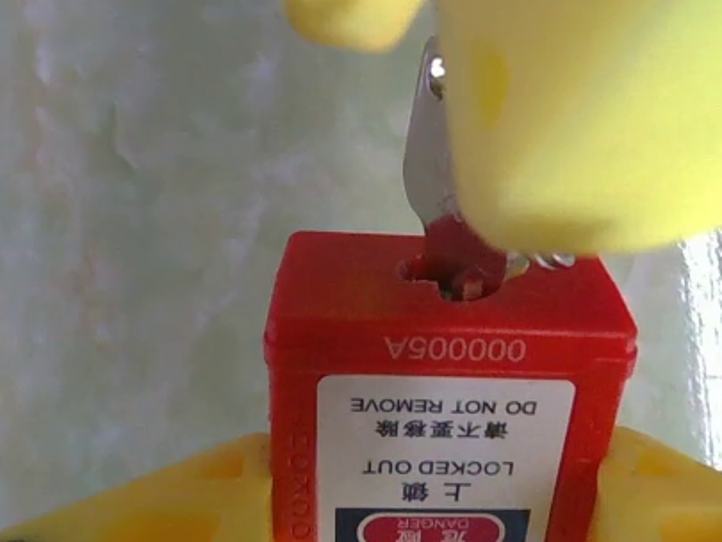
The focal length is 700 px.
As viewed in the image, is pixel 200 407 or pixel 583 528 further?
pixel 200 407

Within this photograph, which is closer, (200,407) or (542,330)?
(542,330)

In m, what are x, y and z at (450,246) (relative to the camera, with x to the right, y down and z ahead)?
(0.010, -0.003, 0.077)

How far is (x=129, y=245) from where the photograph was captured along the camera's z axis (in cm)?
23.7

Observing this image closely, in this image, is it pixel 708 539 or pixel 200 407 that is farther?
pixel 200 407

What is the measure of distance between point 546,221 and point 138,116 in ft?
0.749

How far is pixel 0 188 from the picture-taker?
24.8 centimetres

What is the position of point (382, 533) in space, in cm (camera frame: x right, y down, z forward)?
(0.3, 3.0, 8.4)

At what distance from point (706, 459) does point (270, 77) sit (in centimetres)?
18.3

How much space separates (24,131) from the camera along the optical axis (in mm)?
250

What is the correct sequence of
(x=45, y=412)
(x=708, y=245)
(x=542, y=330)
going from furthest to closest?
(x=45, y=412)
(x=708, y=245)
(x=542, y=330)

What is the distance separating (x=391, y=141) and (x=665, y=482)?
168 mm

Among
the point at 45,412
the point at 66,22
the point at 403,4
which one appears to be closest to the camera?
the point at 403,4

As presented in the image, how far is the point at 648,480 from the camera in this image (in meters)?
0.076

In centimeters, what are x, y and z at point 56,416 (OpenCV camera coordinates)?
(-9.4, 4.5, 23.1)

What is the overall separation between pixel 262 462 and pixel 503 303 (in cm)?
3.4

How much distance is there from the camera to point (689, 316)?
0.205 meters

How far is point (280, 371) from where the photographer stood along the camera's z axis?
0.239 ft

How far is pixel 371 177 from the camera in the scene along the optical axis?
0.228 m

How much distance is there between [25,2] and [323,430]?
248 mm

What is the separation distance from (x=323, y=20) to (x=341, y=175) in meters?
0.139

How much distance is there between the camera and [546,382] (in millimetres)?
72

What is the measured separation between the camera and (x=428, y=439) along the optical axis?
76 mm
